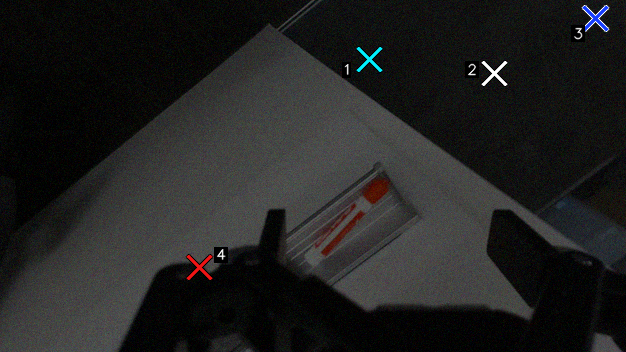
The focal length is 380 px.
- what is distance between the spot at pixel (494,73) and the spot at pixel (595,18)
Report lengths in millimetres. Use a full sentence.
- The distance separating the spot at pixel (494,73) and the spot at pixel (595,18) is roughly 605 mm.
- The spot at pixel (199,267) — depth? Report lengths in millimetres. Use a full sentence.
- In this image, the depth of the spot at pixel (199,267) is roughly 111 mm.
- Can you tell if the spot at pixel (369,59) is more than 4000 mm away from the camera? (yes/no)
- No.
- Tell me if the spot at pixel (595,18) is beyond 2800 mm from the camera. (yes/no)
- No.
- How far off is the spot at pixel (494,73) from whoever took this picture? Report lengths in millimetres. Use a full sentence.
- From the viewpoint of this photo, the spot at pixel (494,73) is 1841 mm away.
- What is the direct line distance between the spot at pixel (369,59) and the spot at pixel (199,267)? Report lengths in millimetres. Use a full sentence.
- A straight line from the spot at pixel (369,59) to the spot at pixel (199,267) would be 1592 mm long.
